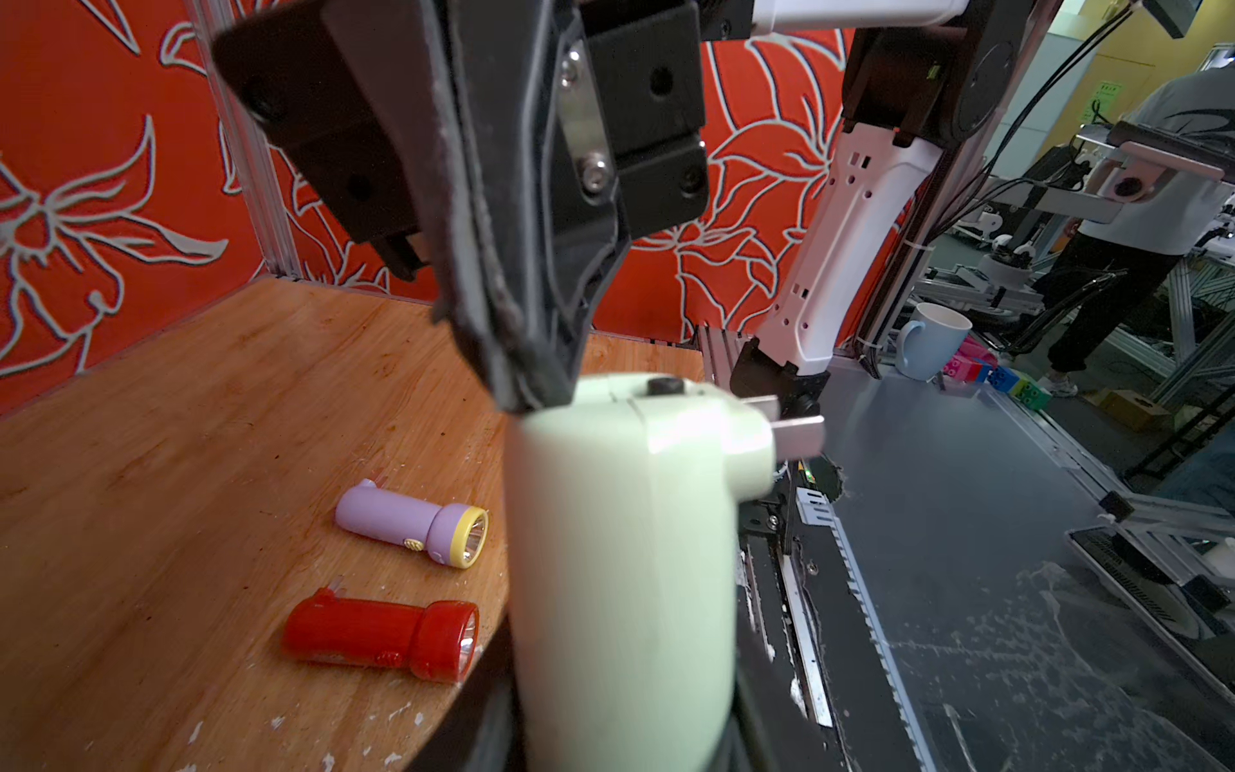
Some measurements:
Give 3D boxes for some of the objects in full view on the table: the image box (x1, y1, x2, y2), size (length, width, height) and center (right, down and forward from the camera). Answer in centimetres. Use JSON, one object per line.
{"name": "purple flashlight", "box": [336, 479, 489, 569], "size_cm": [12.4, 3.4, 4.3], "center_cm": [-17.5, 11.2, 37.2]}

